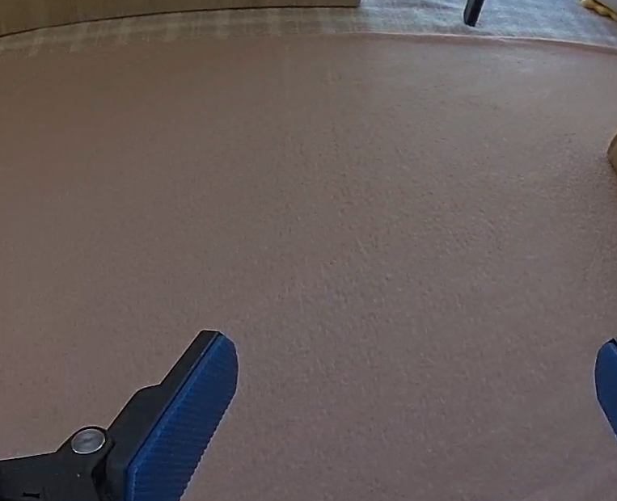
- Tell me how far into the scene the spot at pixel <203, 35> sits, measured from the camera. (Unit: inches)
- 16.3 inches.
- What's the z-distance of the spot at pixel <533, 261> from the camera (inches)?
- 11.6 inches.
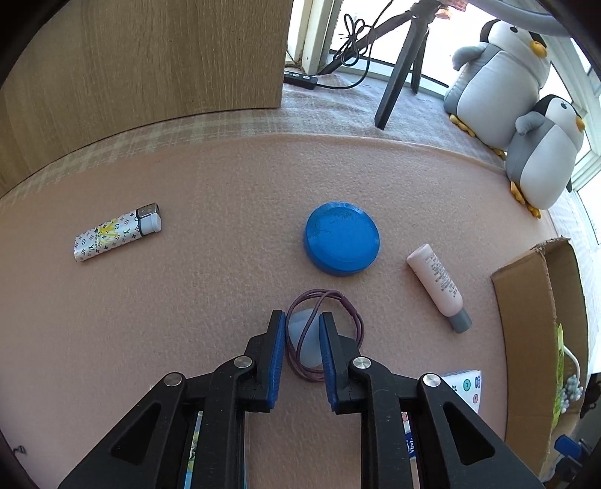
- Tell me how far into the scene the spot at pixel <134, 239> sits, measured from the camera. (Unit: inches)
- 5.1 inches.
- What's the z-distance of the spot at pixel <320, 371> from the camera (inches)?
- 4.7 inches.
